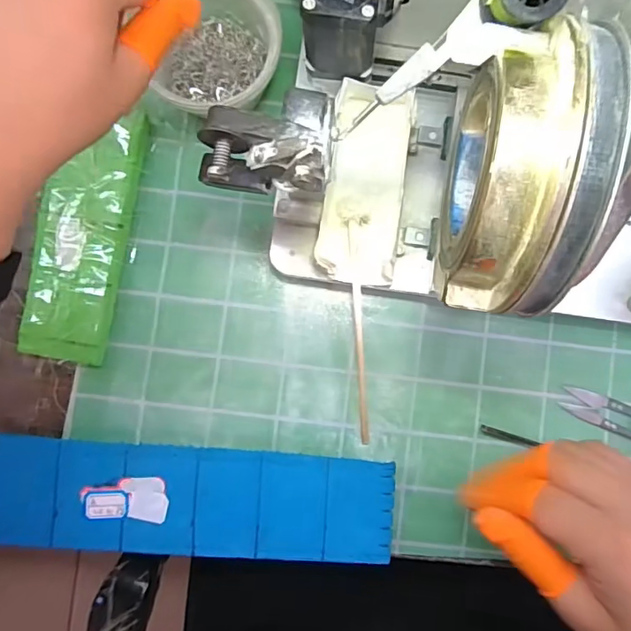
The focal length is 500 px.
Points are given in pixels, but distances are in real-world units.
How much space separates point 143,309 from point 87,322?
3.6 cm

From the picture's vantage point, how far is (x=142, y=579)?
1.283 ft

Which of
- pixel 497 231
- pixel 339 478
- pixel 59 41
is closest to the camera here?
pixel 497 231

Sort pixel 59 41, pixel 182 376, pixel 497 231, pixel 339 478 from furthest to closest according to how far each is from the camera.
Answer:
1. pixel 182 376
2. pixel 339 478
3. pixel 59 41
4. pixel 497 231

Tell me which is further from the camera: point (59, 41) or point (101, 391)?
point (101, 391)

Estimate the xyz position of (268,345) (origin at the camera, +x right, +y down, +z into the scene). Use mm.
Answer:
(-33, 22, 358)

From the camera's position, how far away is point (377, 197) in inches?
13.23

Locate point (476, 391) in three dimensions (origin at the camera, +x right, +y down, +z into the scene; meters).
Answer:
(0.117, 0.055, 0.348)

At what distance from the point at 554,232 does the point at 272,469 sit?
23.7 cm

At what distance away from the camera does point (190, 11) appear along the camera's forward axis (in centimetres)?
27.7

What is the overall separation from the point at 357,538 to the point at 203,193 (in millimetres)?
265

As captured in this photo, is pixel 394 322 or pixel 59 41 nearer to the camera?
pixel 59 41

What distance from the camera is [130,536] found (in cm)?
32.6

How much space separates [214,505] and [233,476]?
0.072ft

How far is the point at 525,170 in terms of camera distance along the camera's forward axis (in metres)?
0.169

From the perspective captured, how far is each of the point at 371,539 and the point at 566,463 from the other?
13.9 cm

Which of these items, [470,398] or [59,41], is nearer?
[59,41]

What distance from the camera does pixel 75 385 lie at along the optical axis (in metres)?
0.362

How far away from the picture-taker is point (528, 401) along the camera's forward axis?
34.7 cm

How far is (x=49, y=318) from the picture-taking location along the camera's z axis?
0.353 m

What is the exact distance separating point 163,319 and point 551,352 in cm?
28.1

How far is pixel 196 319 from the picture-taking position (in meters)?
0.361

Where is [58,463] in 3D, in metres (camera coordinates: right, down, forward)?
(-0.165, 0.096, 0.333)
